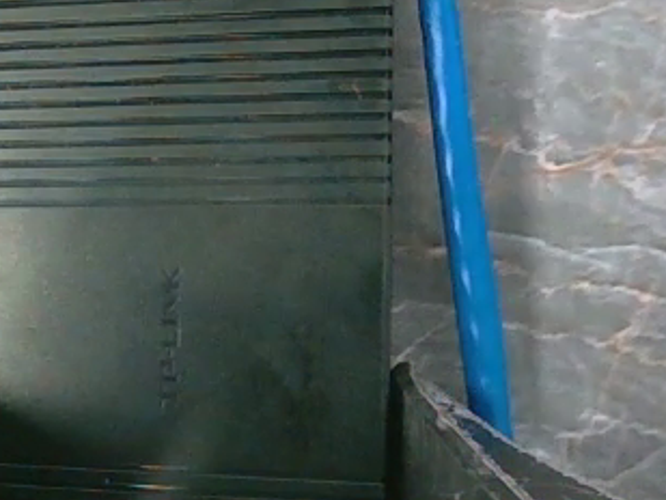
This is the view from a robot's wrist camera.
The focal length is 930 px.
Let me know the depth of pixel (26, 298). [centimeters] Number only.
13.4

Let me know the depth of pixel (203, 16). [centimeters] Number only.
13.6

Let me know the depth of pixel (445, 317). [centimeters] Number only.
16.0

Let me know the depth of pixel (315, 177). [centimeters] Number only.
13.4

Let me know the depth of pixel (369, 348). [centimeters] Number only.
13.3

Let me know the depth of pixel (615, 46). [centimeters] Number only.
15.9

